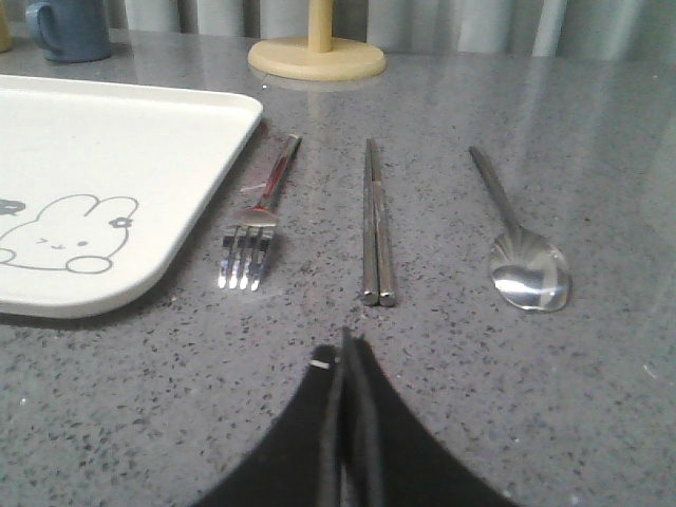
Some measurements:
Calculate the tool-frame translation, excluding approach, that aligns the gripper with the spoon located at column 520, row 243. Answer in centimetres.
9.2 cm to the right, 2.5 cm down.
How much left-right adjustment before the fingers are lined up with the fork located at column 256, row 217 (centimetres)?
4.3 cm to the left.
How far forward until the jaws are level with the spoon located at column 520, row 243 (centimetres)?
15.6 cm.
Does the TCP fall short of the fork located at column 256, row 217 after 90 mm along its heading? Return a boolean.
True
